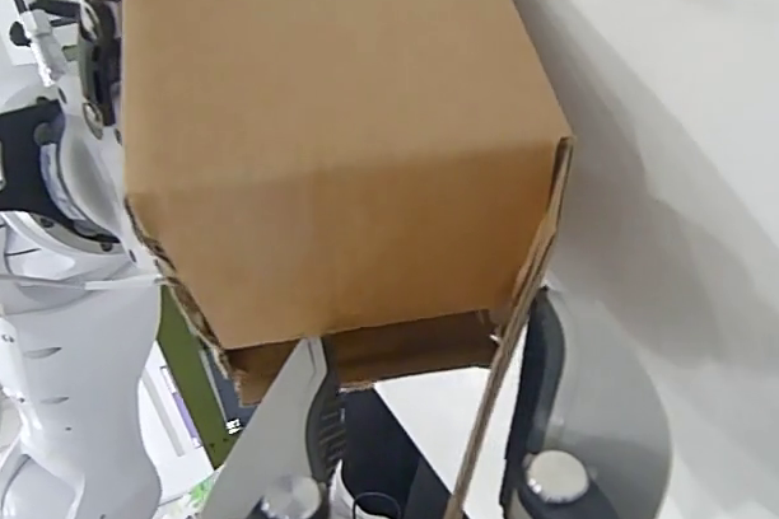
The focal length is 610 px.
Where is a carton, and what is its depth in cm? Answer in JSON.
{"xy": [320, 116], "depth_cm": 10.4}
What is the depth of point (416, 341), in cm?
14.3
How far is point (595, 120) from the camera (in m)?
0.137
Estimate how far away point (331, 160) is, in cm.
10.1
